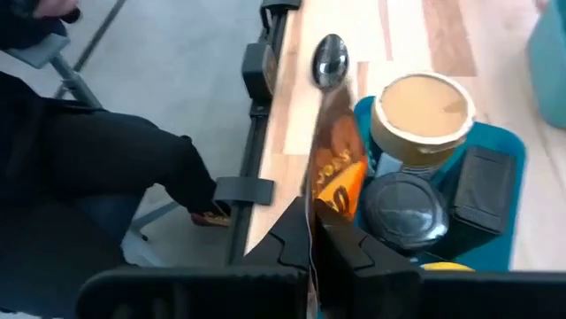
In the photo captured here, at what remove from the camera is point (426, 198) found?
6.05 inches

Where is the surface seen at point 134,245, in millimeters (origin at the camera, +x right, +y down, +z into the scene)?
(-520, 294, 1004)

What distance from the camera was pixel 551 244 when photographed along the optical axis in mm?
231

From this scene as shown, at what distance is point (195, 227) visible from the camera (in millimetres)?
1133

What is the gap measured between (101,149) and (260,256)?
2.363 feet

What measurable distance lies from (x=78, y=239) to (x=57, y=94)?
150.3 centimetres

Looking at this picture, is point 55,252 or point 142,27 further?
point 142,27

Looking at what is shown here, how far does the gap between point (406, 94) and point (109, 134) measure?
685 millimetres

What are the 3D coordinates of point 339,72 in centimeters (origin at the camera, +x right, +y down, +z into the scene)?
(6.4, -10.2, 32.9)

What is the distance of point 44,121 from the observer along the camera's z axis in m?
0.669

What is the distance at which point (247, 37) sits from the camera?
169.0cm

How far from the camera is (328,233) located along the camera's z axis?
7.5cm

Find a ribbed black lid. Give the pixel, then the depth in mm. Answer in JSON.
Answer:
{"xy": [402, 208], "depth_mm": 152}

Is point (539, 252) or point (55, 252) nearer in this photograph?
point (539, 252)

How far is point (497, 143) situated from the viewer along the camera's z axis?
21.7 cm

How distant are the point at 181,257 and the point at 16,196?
0.607m

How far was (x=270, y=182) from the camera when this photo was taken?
284 mm

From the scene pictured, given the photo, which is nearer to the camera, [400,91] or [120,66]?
[400,91]

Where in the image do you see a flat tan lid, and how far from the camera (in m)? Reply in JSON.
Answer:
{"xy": [423, 108], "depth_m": 0.178}
